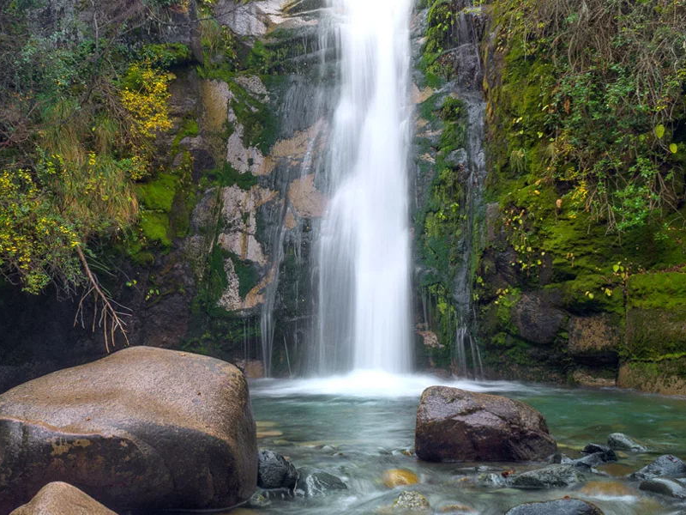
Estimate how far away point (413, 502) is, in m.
4.016
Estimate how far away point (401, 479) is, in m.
4.531
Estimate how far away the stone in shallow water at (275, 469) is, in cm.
433.6
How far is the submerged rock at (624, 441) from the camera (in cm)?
506.6
